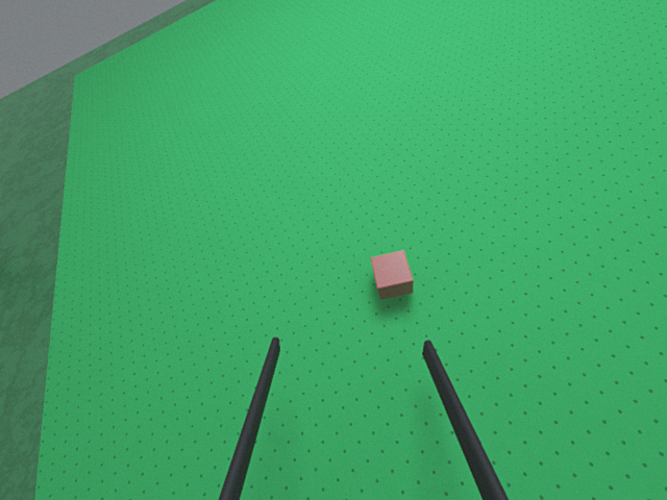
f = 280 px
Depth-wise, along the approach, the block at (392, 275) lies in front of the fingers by 3.9 cm.
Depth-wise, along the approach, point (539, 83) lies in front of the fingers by 17.2 cm.
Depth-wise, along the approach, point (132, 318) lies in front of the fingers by 8.0 cm.
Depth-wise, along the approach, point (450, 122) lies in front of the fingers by 16.3 cm.
